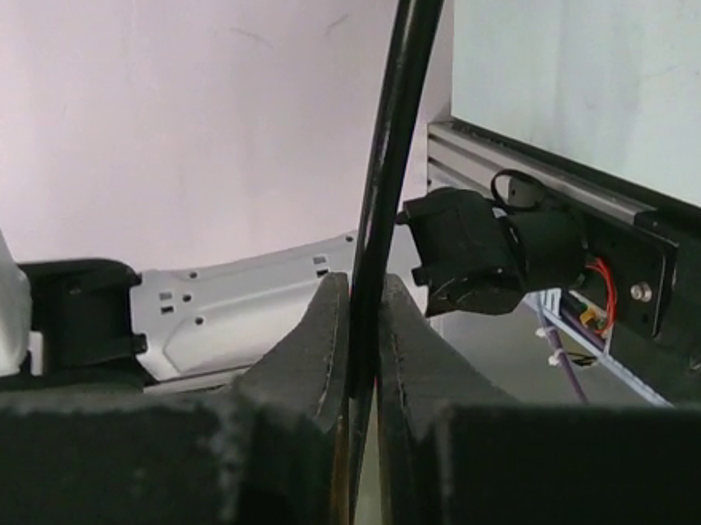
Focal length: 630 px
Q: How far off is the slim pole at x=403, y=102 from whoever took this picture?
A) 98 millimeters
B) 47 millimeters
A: A
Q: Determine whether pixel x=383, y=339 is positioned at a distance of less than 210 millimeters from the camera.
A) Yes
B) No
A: A
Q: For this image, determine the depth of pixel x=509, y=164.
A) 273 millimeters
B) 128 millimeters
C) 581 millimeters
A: C
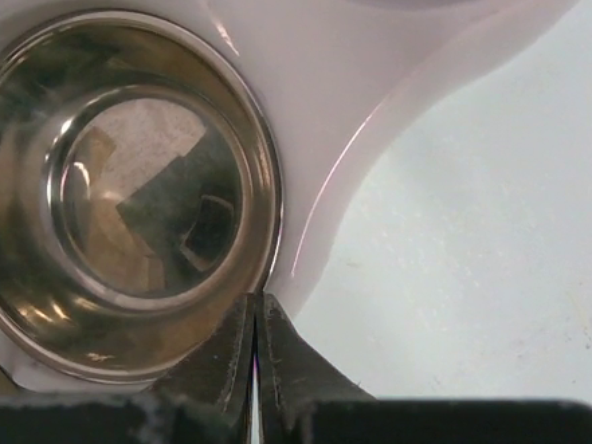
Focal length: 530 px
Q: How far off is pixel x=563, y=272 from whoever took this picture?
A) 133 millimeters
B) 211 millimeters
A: B
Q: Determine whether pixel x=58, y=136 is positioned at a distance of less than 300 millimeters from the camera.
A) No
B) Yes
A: B
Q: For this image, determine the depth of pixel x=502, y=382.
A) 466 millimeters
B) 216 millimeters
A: B
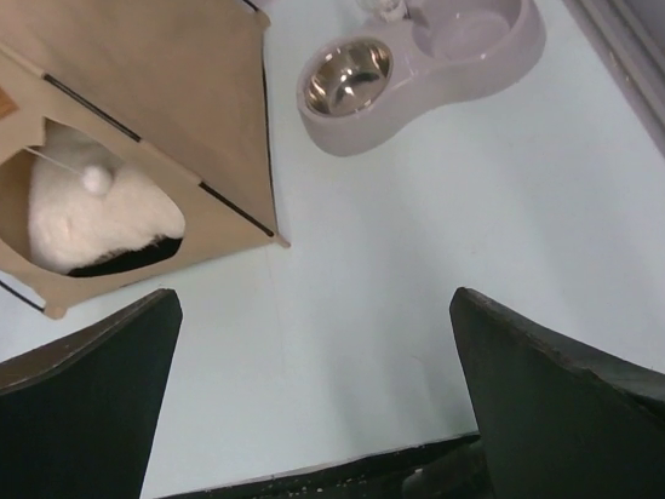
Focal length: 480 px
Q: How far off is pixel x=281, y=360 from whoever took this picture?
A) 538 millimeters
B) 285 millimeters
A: A
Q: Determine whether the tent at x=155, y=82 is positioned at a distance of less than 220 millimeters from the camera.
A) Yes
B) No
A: B
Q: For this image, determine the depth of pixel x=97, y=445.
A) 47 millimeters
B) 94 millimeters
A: B
